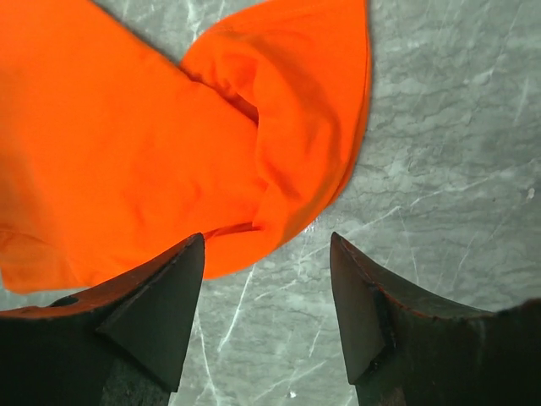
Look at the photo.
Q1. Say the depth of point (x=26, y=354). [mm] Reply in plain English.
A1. Approximately 50 mm.

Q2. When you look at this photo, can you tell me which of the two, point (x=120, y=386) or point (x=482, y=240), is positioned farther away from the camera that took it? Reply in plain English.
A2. I think point (x=482, y=240).

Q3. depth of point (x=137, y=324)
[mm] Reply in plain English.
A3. 80 mm from the camera.

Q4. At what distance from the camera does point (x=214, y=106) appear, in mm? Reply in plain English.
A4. It's 251 mm away.

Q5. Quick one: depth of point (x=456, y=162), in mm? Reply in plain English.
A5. 229 mm or so.

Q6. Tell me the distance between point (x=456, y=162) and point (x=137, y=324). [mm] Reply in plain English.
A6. Roughly 224 mm.

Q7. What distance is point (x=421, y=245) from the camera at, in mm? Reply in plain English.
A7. Its depth is about 248 mm.

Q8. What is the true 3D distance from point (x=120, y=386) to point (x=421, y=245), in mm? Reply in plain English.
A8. I get 226 mm.

